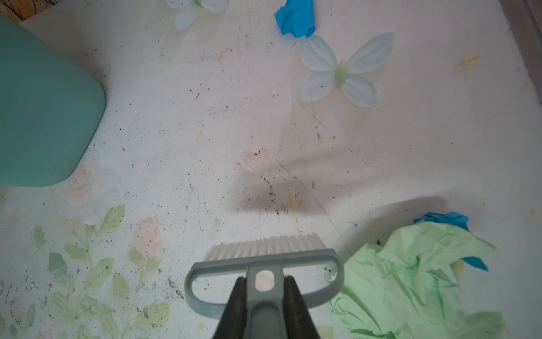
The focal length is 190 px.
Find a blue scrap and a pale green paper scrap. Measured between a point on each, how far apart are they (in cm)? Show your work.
Blue scrap: at (294, 17), depth ≈ 23.7 cm
Pale green paper scrap: at (398, 298), depth ≈ 17.3 cm
Offset in the image plane ≈ 30.3 cm
Depth offset = 23.7 - 17.3 = 6.4 cm
Distance = √(offset in the image plane² + depth offset²) = √(30.3² + 6.4²) = 31.0 cm
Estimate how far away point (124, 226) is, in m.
0.266
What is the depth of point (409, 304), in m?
0.173
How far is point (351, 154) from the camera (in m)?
0.212
